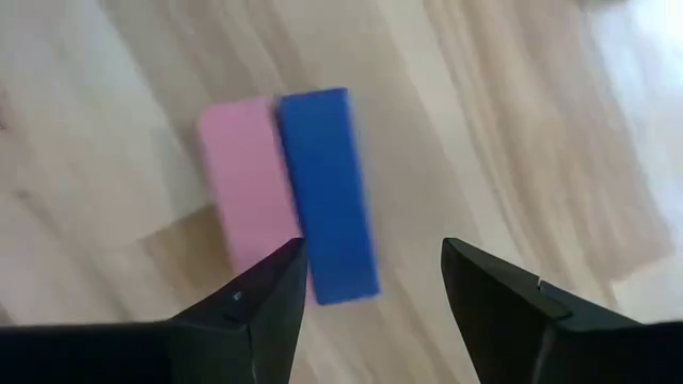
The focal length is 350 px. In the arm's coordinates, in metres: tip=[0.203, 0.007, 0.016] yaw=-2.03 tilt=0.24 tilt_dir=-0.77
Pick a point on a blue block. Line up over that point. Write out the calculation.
Blue block: at (328, 192)
Spot straight below the gripper: (374, 237)
Error right in the image: about -0.017 m
Error up in the image: about 0.016 m
Image right, in the arm's axes = (cos(yaw), sin(yaw)) = (cos(-2.03), sin(-2.03)) = (-0.443, -0.896)
Image up, in the arm's axes = (-sin(yaw), cos(yaw)) = (0.896, -0.443)
Move = error right * image right + error up * image up = -0.017 * (-0.443, -0.896) + 0.016 * (0.896, -0.443) = (0.022, 0.008) m
New position = tip + move = (0.203, 0.007) + (0.022, 0.008) = (0.225, 0.015) m
Distance to move = sqrt(0.022^2 + 0.008^2) = 0.023 m
Lined up already (within 0.02 m)? 0.023 >= 0.02, so no
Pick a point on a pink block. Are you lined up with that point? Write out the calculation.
Pink block: at (244, 175)
Spot straight below the gripper: (374, 237)
Error right in the image: about -0.044 m
Error up in the image: about 0.023 m
Image right, in the arm's axes = (cos(yaw), sin(yaw)) = (cos(-2.03), sin(-2.03)) = (-0.443, -0.896)
Image up, in the arm's axes = (-sin(yaw), cos(yaw)) = (0.896, -0.443)
Move = error right * image right + error up * image up = -0.044 * (-0.443, -0.896) + 0.023 * (0.896, -0.443) = (0.040, 0.029) m
New position = tip + move = (0.203, 0.007) + (0.040, 0.029) = (0.243, 0.036) m
Distance to move = sqrt(0.040^2 + 0.029^2) = 0.049 m
Lined up (within 0.02 m)? 0.049 >= 0.02, so no
